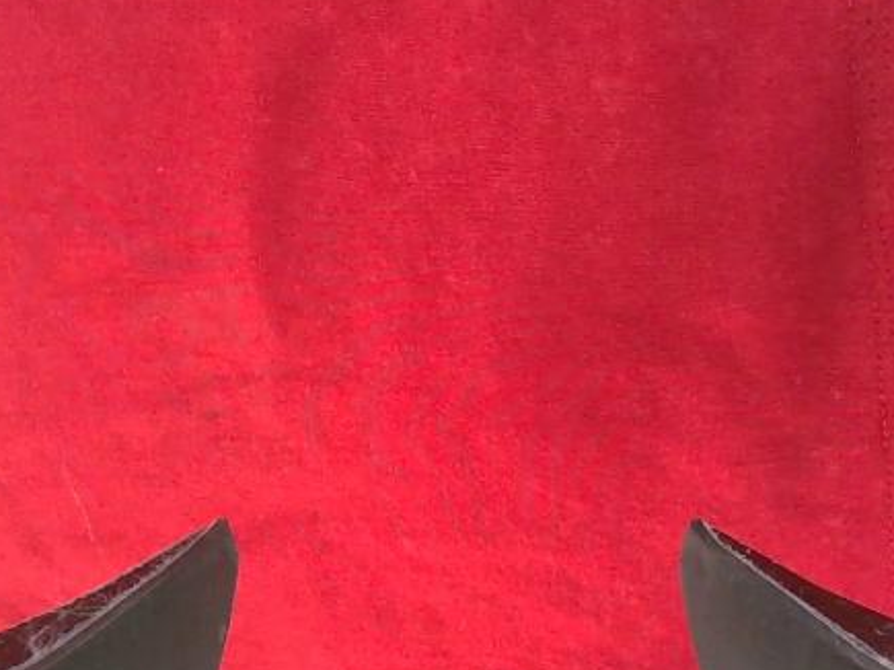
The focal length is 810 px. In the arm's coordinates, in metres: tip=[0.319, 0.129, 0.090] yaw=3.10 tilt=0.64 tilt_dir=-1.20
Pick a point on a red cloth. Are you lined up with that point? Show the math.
Red cloth: pixel (461, 268)
Spot straight below the gripper: (537, 431)
Offset right in the picture ≈ -0.022 m
Offset up in the picture ≈ 0.044 m
Picture right, in the arm's axes = (cos(yaw), sin(yaw)) = (cos(3.10), sin(3.10)) = (-0.999, 0.042)
Picture up, in the arm's axes = (-sin(yaw), cos(yaw)) = (-0.042, -0.999)
Move = offset right × picture right + offset up × picture up = -0.022 × (-0.999, 0.042) + 0.044 × (-0.042, -0.999) = (0.020, -0.045) m
Goal = tip + move = (0.319, 0.129) + (0.020, -0.045) = (0.339, 0.084) m
Distance to move = √(0.020² + (-0.045)²) = 0.049 m
Lined up (within 0.02 m)? 0.049 ≥ 0.02, so no
